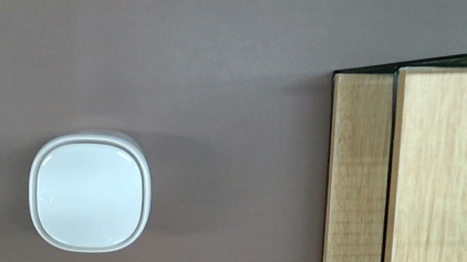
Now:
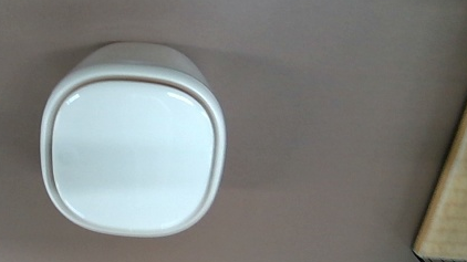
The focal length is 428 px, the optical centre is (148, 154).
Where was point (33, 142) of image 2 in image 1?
[22, 207]
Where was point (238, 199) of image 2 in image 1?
[180, 243]
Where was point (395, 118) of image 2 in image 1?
[283, 173]
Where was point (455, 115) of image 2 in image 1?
[324, 168]
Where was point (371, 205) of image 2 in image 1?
[281, 241]
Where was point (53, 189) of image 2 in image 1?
[37, 220]
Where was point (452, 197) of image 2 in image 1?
[335, 228]
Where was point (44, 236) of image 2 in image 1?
out of view
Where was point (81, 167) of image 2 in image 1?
[55, 203]
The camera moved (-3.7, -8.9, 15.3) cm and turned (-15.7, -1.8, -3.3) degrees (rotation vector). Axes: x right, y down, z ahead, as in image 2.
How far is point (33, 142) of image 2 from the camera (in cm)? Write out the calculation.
Match in image 1: (22, 207)
Lens distortion: small
Corrected for the turn = (22, 207) rotated by (15.7, 1.8, 3.3) degrees = (36, 82)
Disparity in y = 82 - 142 = -60 px
Pixels from centre = 82 - 154 = -72 px
Depth = (focal length * move down - pixels from centre * move ahead) / disparity = (428 * (-8.9) - (-72) * 15.3) / (-60) = (-3809.2 - (-1101.6)) / (-60) = -2707.6 / (-60) = 45.1 cm
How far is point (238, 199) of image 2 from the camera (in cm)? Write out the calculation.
Match in image 1: (180, 243)
Lens distortion: small
Corrected for the turn = (180, 243) rotated by (15.7, 1.8, 3.3) degrees = (191, 127)
Disparity in y = 127 - 199 = -72 px
Pixels from centre = 127 - 154 = -27 px
Depth = (focal length * move down - pixels from centre * move ahead) / disparity = (428 * (-8.9) - (-27) * 15.3) / (-72) = (-3809.2 - (-413.1)) / (-72) = -3396.1 / (-72) = 47.2 cm
